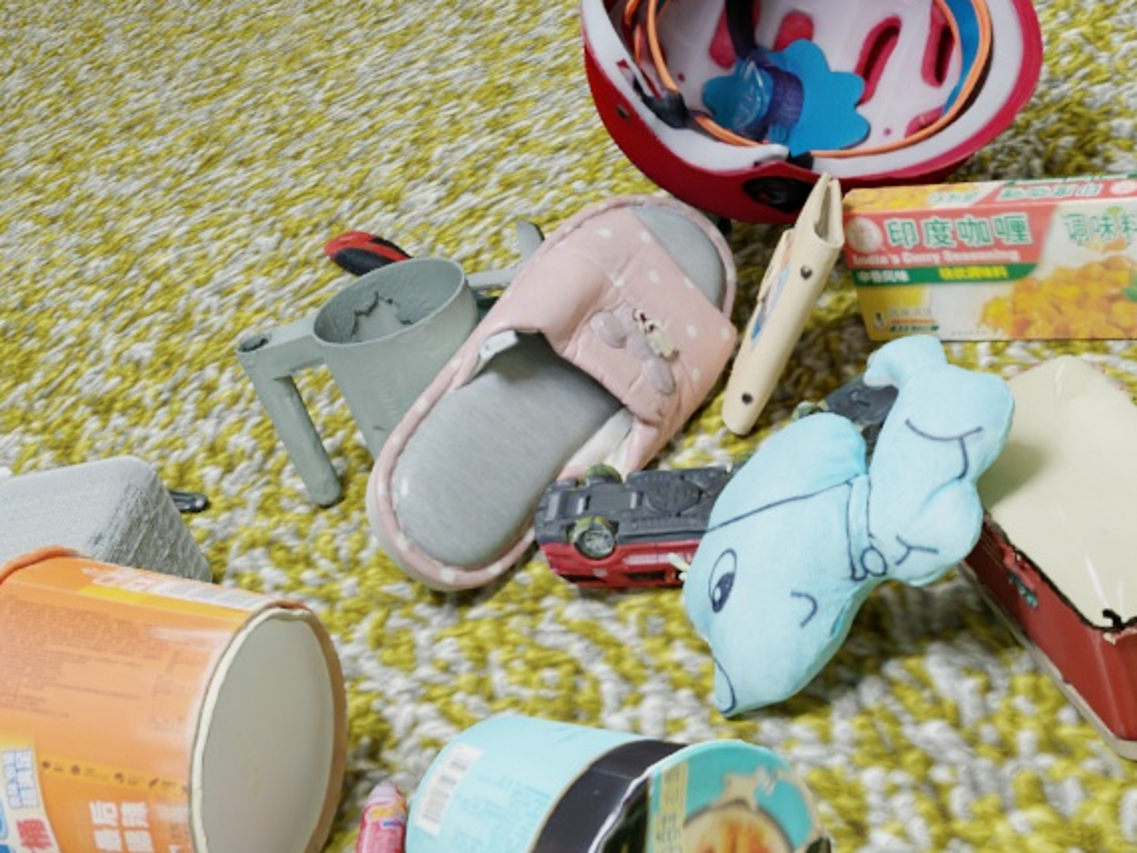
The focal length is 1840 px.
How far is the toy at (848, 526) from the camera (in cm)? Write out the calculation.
Edges: (697, 632), (1007, 384)
Real size parallel to the image plane ≈ 15.7 cm
Apparent size = sqrt((1007 - 697)^2 + (632 - 384)^2) = 397 px
Depth = focal length * real size / apparent size = 1840 * 15.7 / 397 = 72.8 cm
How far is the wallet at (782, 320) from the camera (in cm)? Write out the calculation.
Edges: (840, 184), (725, 427)
Real size parallel to the image plane ≈ 13.2 cm
Apparent size = sqrt((840 - 725)^2 + (427 - 184)^2) = 269 px
Depth = focal length * real size / apparent size = 1840 * 13.2 / 269 = 90.3 cm
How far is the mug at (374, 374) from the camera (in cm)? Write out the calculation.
Edges: (268, 415), (478, 301)
Real size parallel to the image plane ≈ 12.4 cm
Apparent size = sqrt((478 - 268)^2 + (415 - 301)^2) = 239 px
Depth = focal length * real size / apparent size = 1840 * 12.4 / 239 = 95.5 cm
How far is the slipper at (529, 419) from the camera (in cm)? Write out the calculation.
Edges: (709, 218), (401, 569)
Real size parallel to the image plane ≈ 22.9 cm
Apparent size = sqrt((709 - 401)^2 + (569 - 218)^2) = 467 px
Depth = focal length * real size / apparent size = 1840 * 22.9 / 467 = 90.2 cm
